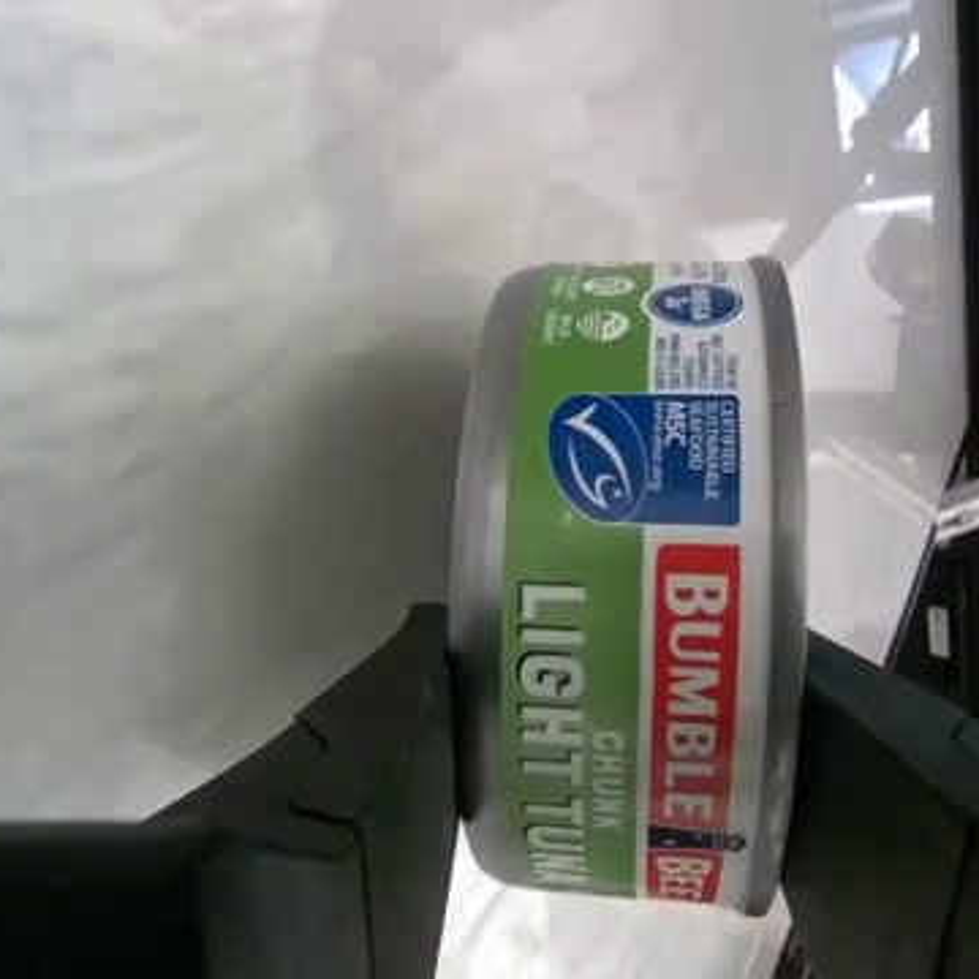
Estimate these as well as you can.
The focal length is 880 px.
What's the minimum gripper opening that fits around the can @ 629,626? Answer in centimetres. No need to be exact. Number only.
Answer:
3
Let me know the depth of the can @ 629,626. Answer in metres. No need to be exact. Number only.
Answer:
0.08
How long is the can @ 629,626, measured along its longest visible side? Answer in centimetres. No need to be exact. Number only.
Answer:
7
